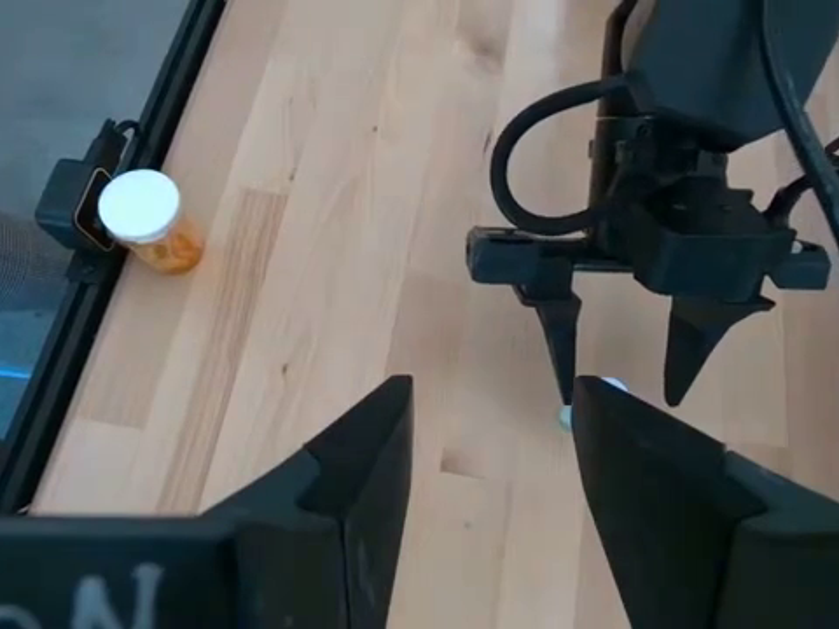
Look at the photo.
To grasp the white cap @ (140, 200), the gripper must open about 1.8 inches.
